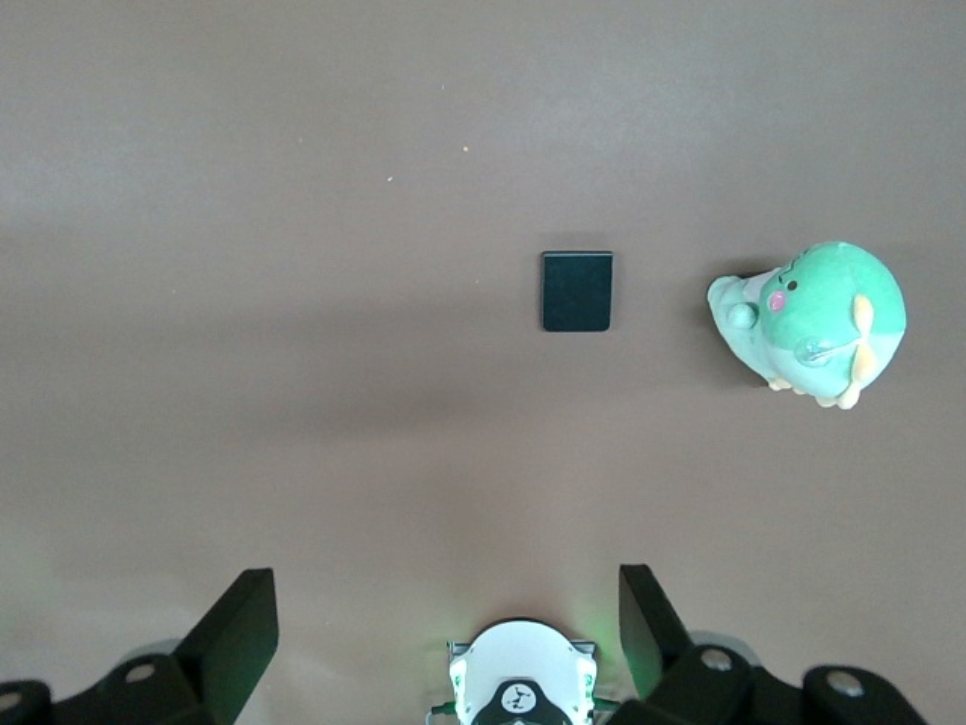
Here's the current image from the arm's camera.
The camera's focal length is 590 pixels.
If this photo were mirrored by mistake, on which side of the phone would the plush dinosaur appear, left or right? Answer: Left
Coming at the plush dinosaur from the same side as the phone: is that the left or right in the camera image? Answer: Left
